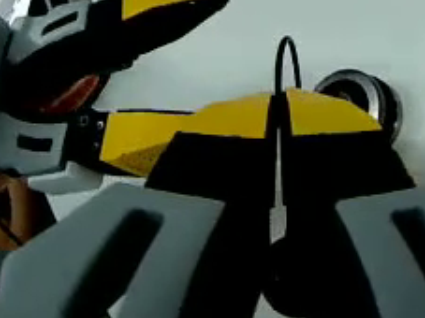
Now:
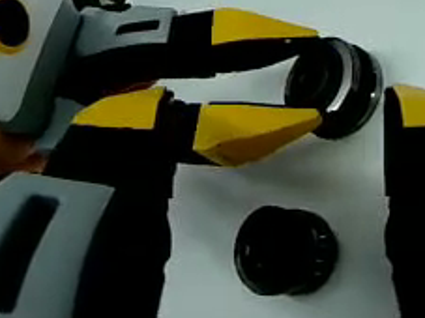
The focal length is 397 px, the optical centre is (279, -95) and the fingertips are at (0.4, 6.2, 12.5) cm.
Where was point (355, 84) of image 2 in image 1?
[382, 116]
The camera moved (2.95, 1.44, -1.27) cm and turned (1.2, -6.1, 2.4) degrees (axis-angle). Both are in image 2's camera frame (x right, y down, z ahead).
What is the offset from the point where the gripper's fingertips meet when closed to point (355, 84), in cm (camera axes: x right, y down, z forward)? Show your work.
Match in image 1: (382, 116)
Lens distortion: too large to triangulate
Depth ~ 13.8 cm
Right of the camera ~ 2.9 cm
Down from the camera ~ 6.8 cm
Offset = (right, down, depth) - fingertips = (2.9, 6.8, 13.8) - (0.4, 6.2, 12.5) = (2.5, 0.6, 1.3) cm
If I closed now, would that point be between the fingertips? maybe
